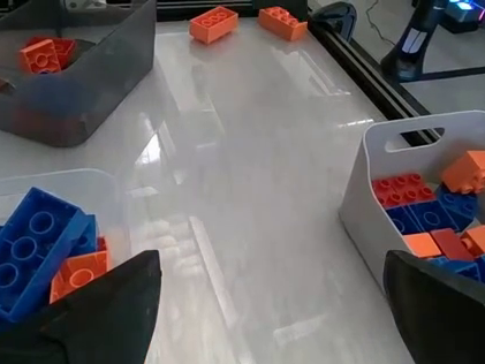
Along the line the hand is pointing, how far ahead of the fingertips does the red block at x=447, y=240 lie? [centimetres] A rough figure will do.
16 cm

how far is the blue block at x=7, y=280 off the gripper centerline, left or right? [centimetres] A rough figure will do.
13 cm left

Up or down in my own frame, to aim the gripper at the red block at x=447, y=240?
down

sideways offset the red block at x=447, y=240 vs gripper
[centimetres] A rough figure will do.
15 cm right

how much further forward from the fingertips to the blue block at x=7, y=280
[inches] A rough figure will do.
3 in

